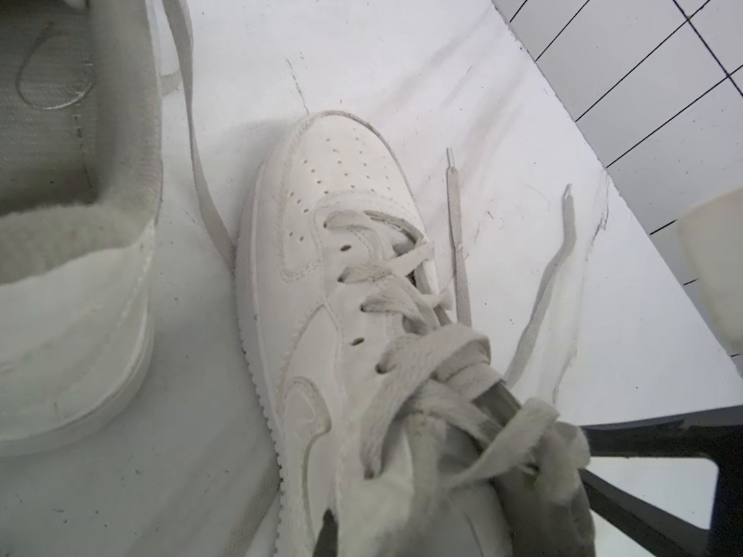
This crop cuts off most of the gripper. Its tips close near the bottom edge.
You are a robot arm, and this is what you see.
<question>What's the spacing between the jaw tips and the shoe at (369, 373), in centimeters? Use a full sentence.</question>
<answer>The straight-line distance between the gripper tips and the shoe at (369, 373) is 3.7 cm.</answer>
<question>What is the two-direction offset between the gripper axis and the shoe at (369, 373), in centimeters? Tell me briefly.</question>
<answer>It's 0.6 cm right and 2.1 cm up.</answer>
